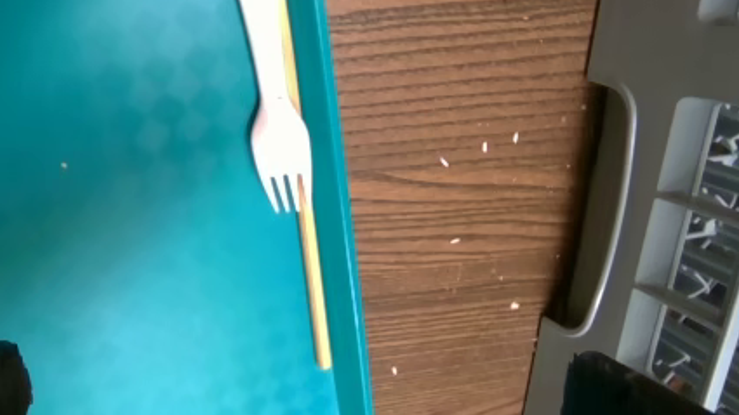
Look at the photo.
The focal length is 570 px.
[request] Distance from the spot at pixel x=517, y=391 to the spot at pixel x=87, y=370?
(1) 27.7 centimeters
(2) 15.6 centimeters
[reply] (1) 27.7 centimeters
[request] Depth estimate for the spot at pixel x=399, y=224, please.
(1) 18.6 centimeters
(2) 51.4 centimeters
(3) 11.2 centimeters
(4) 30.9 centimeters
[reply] (4) 30.9 centimeters
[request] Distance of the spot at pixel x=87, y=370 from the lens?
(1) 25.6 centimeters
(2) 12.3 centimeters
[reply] (1) 25.6 centimeters
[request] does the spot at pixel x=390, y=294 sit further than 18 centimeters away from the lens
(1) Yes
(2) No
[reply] (1) Yes
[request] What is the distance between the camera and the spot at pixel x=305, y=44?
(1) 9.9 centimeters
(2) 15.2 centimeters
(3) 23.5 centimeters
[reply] (3) 23.5 centimeters
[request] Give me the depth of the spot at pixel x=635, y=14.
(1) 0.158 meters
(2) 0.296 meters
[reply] (2) 0.296 meters
